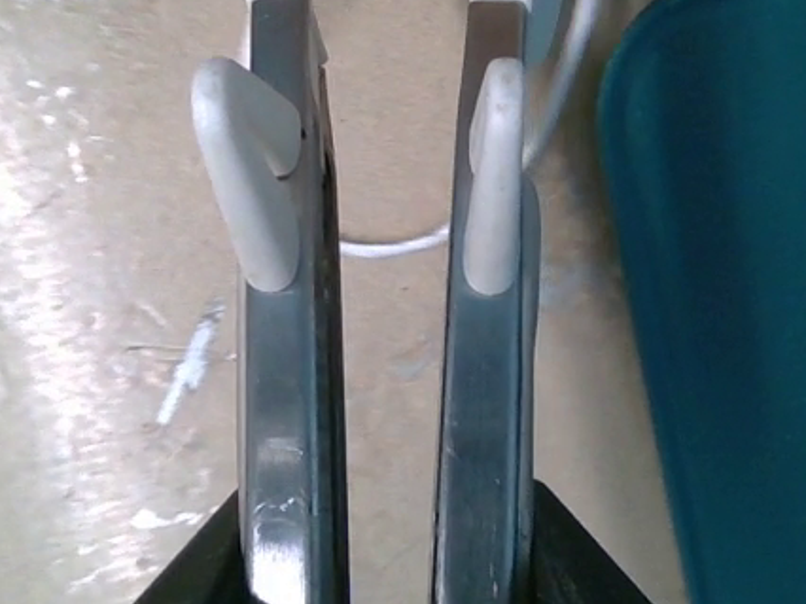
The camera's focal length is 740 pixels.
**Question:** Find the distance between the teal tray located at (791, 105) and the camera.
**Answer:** It's 0.195 meters away.

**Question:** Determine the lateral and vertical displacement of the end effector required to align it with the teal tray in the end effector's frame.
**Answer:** Adjust 0.106 meters to the right and 0.021 meters up.

